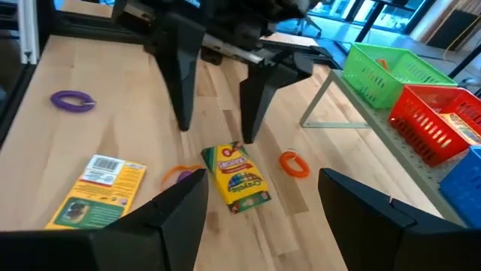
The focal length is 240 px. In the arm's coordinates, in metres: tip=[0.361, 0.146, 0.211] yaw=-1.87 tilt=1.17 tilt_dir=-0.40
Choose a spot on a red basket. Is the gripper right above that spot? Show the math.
Red basket: at (441, 102)
Going straight down, the gripper lands: below the picture
Offset right in the picture ≈ 0.319 m
Offset up in the picture ≈ 0.238 m
Picture right, in the arm's axes = (cos(yaw), sin(yaw)) = (cos(-1.87), sin(-1.87)) = (-0.295, -0.956)
Picture up, in the arm's axes = (-sin(yaw), cos(yaw)) = (0.956, -0.295)
Move = offset right × picture right + offset up × picture up = 0.319 × (-0.295, -0.956) + 0.238 × (0.956, -0.295) = (0.133, -0.375) m
Goal = tip + move = (0.361, 0.146) + (0.133, -0.375) = (0.494, -0.229) m
Length of the move = √(0.133² + (-0.375)²) = 0.398 m
Lined up (within 0.02 m)? 0.398 ≥ 0.02, so no
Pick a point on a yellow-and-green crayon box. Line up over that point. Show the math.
Yellow-and-green crayon box: at (237, 177)
Going straight down, the gripper lands: below the picture
Offset right in the picture ≈ 0.024 m
Offset up in the picture ≈ 0.152 m
Picture right, in the arm's axes = (cos(yaw), sin(yaw)) = (cos(-1.87), sin(-1.87)) = (-0.295, -0.956)
Picture up, in the arm's axes = (-sin(yaw), cos(yaw)) = (0.956, -0.295)
Move = offset right × picture right + offset up × picture up = 0.024 × (-0.295, -0.956) + 0.152 × (0.956, -0.295) = (0.138, -0.068) m
Goal = tip + move = (0.361, 0.146) + (0.138, -0.068) = (0.499, 0.078) m
Length of the move = √(0.138² + (-0.068)²) = 0.154 m
Lined up already (within 0.02 m)? 0.154 ≥ 0.02, so no
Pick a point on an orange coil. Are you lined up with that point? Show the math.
Orange coil: at (289, 155)
Going straight down, the gripper lands: below the picture
Offset right in the picture ≈ 0.119 m
Offset up in the picture ≈ 0.220 m
Picture right, in the arm's axes = (cos(yaw), sin(yaw)) = (cos(-1.87), sin(-1.87)) = (-0.295, -0.956)
Picture up, in the arm's axes = (-sin(yaw), cos(yaw)) = (0.956, -0.295)
Move = offset right × picture right + offset up × picture up = 0.119 × (-0.295, -0.956) + 0.220 × (0.956, -0.295) = (0.175, -0.179) m
Goal = tip + move = (0.361, 0.146) + (0.175, -0.179) = (0.536, -0.033) m
Length of the move = √(0.175² + (-0.179)²) = 0.250 m
Lined up (within 0.02 m)? 0.250 ≥ 0.02, so no
